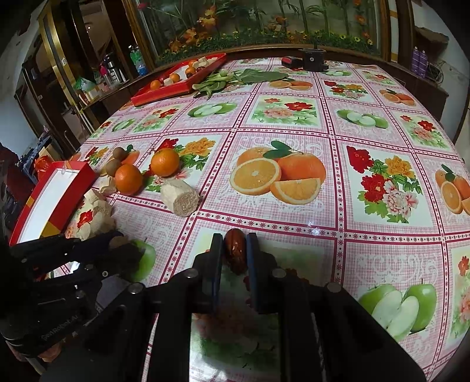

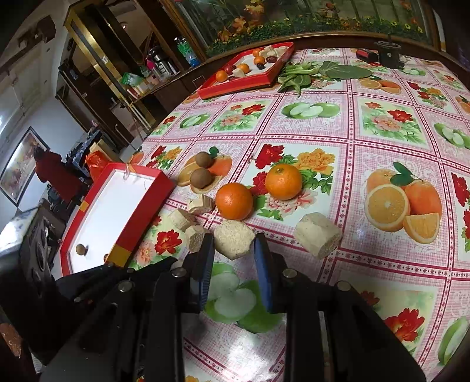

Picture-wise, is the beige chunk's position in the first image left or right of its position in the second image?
left

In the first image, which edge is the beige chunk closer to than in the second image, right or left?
left

